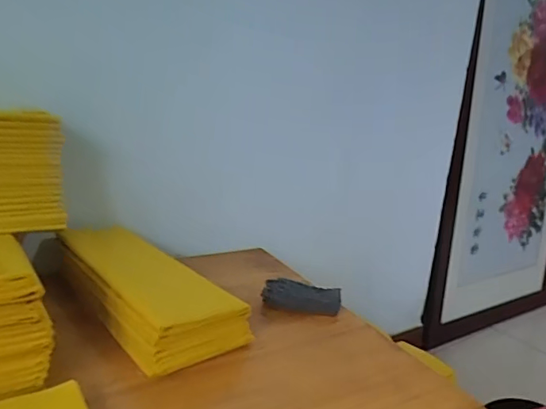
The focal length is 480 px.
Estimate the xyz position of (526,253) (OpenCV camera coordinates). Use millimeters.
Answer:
(888, 171, 1679)

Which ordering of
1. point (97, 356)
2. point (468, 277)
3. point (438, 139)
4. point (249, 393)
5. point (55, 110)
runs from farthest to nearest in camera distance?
point (468, 277)
point (438, 139)
point (55, 110)
point (97, 356)
point (249, 393)

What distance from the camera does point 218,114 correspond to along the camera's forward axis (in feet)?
2.242

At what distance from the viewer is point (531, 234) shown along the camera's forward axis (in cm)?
167.2

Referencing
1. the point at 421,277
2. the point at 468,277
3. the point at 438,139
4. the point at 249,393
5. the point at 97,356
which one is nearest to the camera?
the point at 249,393

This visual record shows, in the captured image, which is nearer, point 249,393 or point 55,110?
point 249,393

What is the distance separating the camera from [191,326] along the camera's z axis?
506 mm

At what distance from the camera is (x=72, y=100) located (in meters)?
0.681

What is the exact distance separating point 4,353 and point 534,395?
168.3 centimetres

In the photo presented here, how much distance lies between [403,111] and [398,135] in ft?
0.268

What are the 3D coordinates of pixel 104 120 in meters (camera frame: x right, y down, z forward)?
(-0.253, -0.127, 0.719)

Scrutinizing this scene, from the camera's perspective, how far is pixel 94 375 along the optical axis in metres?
0.504

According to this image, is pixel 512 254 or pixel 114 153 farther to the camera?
pixel 512 254

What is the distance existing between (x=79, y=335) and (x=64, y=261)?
15.0 cm

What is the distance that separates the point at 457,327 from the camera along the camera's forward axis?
152.5 cm

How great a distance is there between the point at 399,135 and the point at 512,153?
0.600m

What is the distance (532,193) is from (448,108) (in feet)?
2.166

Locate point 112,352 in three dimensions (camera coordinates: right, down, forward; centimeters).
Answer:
(-18.4, 16.9, 54.9)

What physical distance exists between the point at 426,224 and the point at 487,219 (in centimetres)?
33.0

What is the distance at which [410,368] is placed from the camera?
55.5 centimetres

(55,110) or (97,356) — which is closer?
(97,356)

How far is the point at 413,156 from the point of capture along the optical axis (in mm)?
1194

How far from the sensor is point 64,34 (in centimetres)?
58.4
